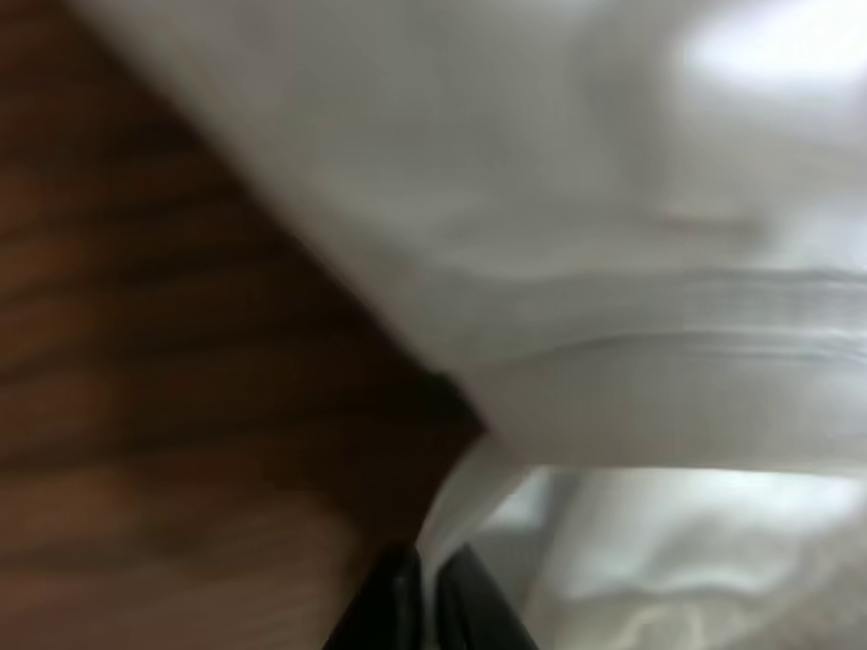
* **gripper-frame offset to the white cloth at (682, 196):** right: 4 cm, up: 5 cm, forward: 3 cm
